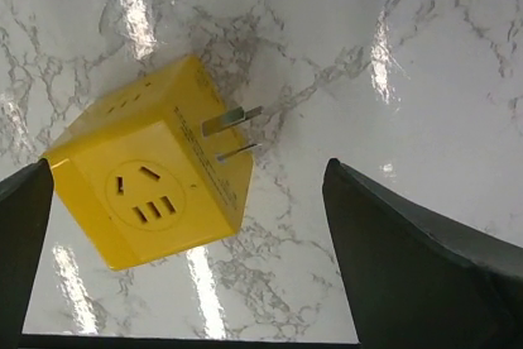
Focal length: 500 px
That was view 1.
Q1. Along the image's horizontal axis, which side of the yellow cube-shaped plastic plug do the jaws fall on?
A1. right

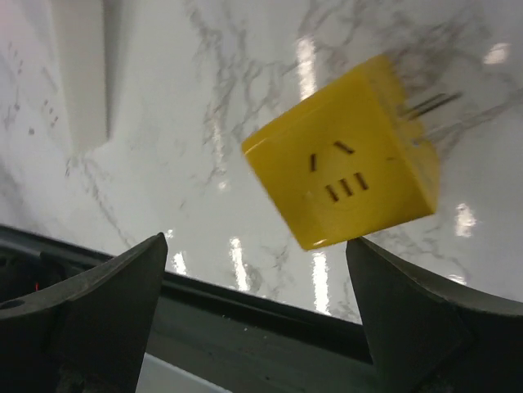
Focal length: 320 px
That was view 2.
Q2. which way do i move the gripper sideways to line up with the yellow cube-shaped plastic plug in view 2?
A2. right

